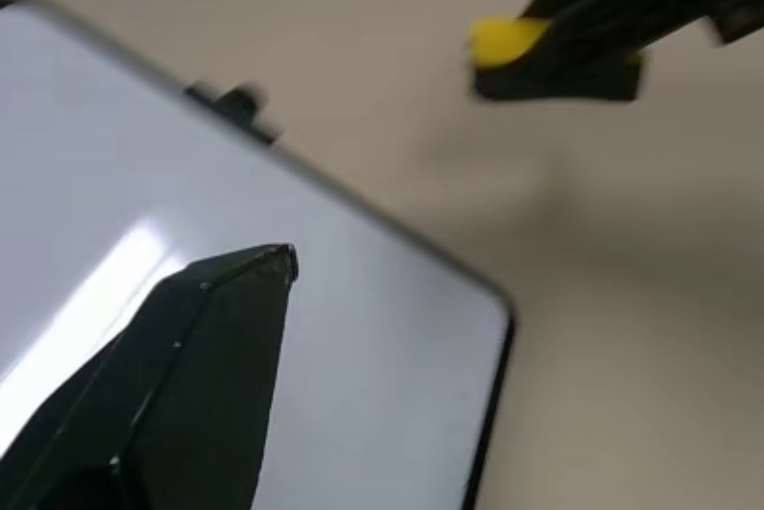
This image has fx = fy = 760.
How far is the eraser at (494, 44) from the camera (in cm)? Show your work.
Real size: about 2.5 cm
Opposite edges: (468, 44), (532, 44)
Apparent size = 532 - 468 = 64 px
Distance from the camera = focal length * real size / apparent size = 760 * 2.5 / 64 = 29.7 cm
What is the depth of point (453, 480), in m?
0.219
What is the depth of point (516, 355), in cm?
27.5
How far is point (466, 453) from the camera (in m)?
0.226
